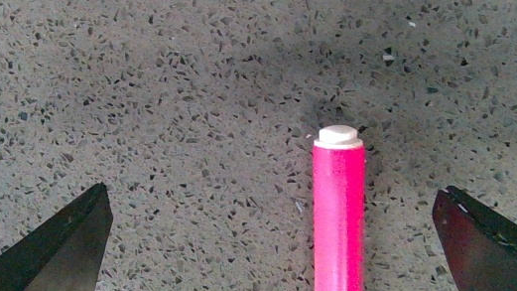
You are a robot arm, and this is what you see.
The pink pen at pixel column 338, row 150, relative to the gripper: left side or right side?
right
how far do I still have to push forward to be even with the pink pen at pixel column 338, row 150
About 2.0 cm along the axis.
